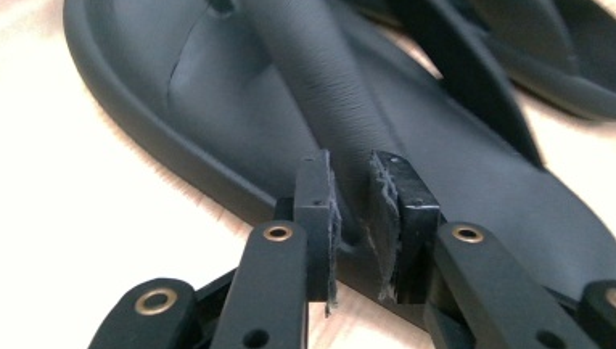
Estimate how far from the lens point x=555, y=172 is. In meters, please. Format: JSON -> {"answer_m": 0.196}
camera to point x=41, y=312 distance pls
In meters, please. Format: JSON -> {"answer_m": 0.115}
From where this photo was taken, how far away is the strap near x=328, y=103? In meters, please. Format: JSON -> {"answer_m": 0.096}
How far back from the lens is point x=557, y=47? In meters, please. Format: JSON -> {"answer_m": 0.192}
